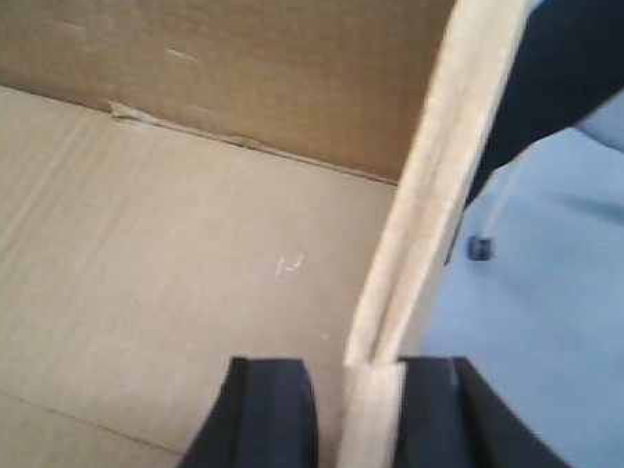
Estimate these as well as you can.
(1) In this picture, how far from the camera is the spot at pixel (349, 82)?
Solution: 289 mm.
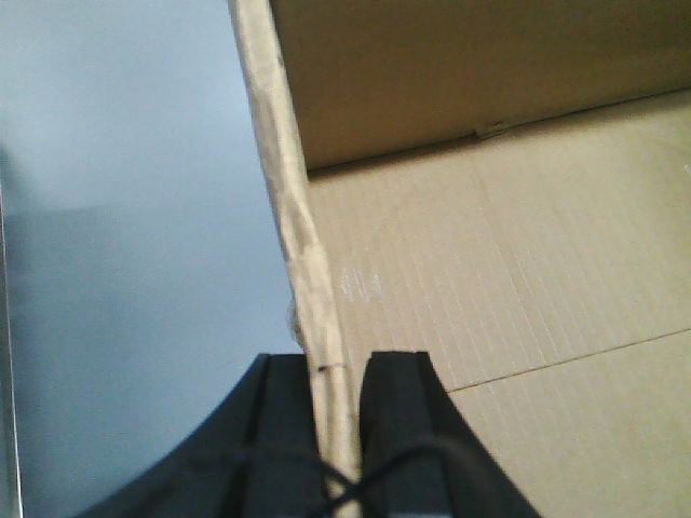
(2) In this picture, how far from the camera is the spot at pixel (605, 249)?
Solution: 323 mm.
